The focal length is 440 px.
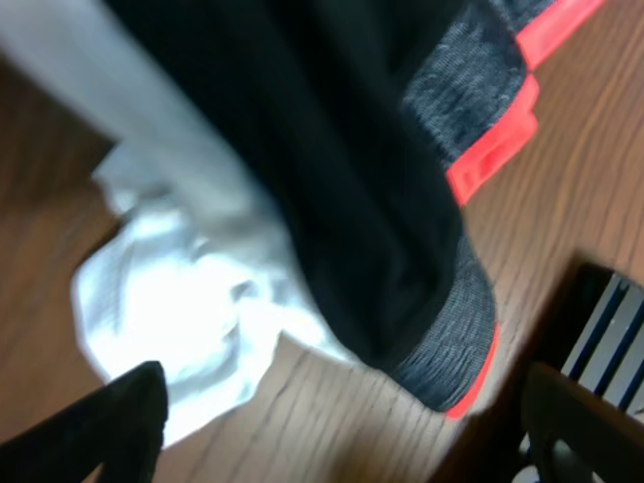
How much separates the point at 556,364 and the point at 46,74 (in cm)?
24.4

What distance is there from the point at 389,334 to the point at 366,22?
0.10 m

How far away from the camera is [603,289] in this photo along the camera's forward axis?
207mm

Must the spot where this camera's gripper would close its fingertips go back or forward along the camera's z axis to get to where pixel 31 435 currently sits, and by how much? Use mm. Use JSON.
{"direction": "back", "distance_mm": 30}

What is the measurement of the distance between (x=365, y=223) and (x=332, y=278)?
0.81 inches

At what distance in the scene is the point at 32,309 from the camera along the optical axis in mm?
174

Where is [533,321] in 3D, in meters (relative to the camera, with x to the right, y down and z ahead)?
(0.111, 0.042, 0.223)

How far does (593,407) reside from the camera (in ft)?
0.23

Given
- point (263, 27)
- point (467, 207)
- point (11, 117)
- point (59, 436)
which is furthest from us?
point (467, 207)

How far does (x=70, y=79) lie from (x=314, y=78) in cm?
7.6

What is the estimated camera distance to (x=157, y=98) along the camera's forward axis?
0.13 m

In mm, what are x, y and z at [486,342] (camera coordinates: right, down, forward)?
(61, 37, 157)

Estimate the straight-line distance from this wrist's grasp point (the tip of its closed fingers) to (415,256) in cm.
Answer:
5.4

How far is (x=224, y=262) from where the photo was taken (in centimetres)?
16.0

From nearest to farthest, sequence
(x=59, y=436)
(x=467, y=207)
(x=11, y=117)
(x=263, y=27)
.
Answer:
(x=59, y=436) < (x=263, y=27) < (x=11, y=117) < (x=467, y=207)

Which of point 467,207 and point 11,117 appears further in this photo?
point 467,207

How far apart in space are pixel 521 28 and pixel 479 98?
0.05 metres

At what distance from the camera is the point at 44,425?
0.07 m

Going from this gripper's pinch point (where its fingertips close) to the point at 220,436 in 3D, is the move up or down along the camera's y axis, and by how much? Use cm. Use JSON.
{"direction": "down", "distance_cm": 5.3}

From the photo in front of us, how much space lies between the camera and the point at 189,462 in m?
0.20

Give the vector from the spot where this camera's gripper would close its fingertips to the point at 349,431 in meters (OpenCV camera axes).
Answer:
(0.009, 0.058, 0.116)

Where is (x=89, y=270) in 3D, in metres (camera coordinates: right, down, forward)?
(-0.091, 0.011, 0.174)

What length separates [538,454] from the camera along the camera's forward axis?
8.8 centimetres

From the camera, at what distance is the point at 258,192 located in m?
0.14

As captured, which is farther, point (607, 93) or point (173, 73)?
point (607, 93)

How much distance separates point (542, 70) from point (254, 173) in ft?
0.51

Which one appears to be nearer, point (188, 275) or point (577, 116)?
point (188, 275)
